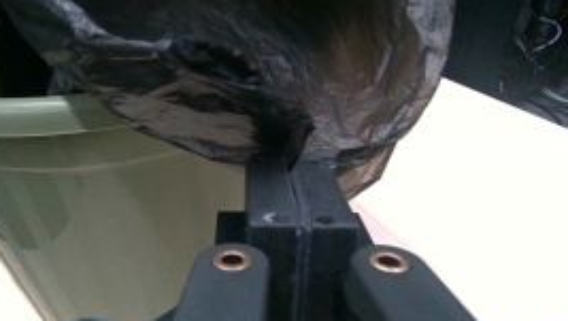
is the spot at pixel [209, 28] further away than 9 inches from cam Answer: no
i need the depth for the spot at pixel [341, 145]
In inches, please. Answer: 4.9 inches
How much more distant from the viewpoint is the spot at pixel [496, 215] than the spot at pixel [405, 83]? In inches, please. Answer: 10.6 inches
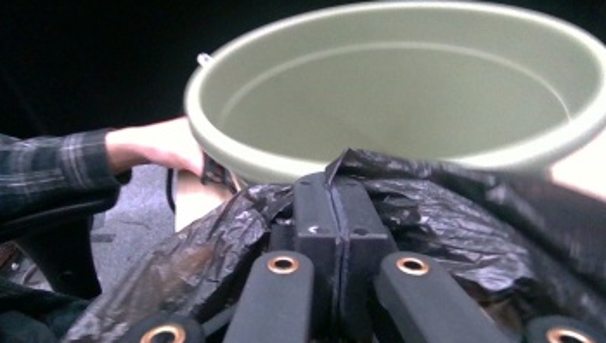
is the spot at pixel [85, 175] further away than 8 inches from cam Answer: yes
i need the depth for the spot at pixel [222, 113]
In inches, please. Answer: 9.6 inches
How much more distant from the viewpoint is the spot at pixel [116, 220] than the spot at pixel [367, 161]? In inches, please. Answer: 51.5 inches
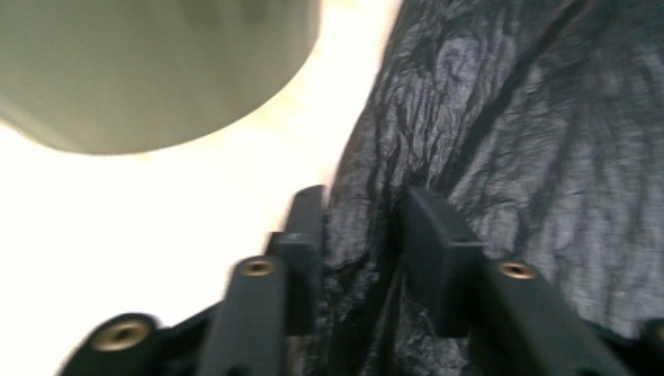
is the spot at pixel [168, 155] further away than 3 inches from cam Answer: yes
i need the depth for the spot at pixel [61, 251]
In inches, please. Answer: 4.6 inches
